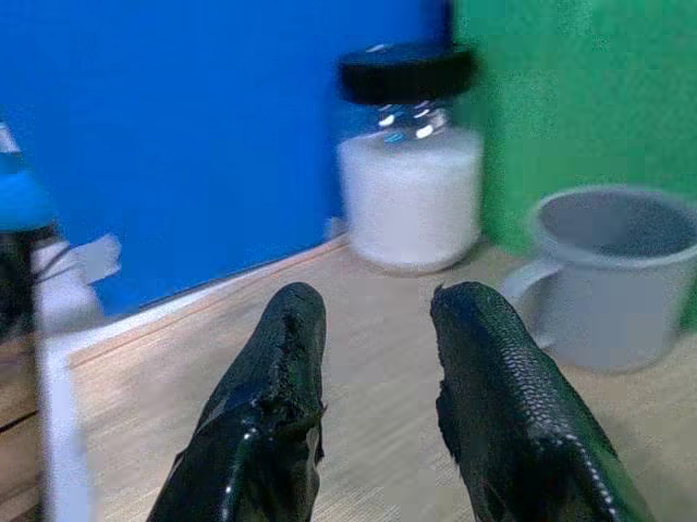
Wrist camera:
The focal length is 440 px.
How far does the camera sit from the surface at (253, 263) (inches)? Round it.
16 inches
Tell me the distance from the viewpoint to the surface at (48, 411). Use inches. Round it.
11 inches
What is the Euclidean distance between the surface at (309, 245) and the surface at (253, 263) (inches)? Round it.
2 inches
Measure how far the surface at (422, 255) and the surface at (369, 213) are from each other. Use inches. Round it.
2 inches
